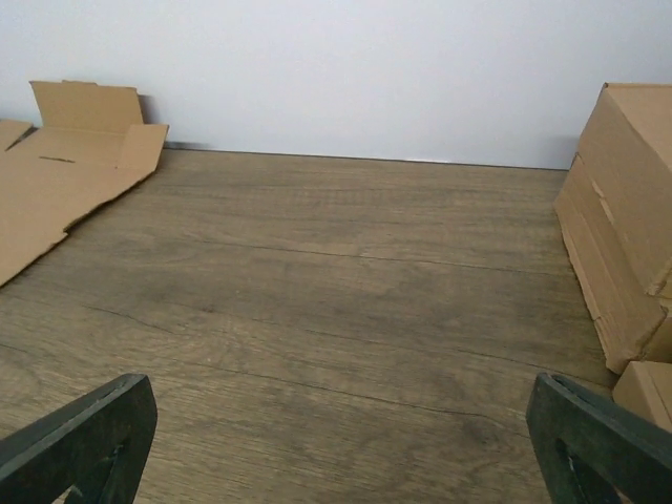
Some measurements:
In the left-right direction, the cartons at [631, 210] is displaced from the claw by 17.2 cm right.
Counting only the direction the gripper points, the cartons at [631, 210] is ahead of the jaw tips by 15.8 cm.
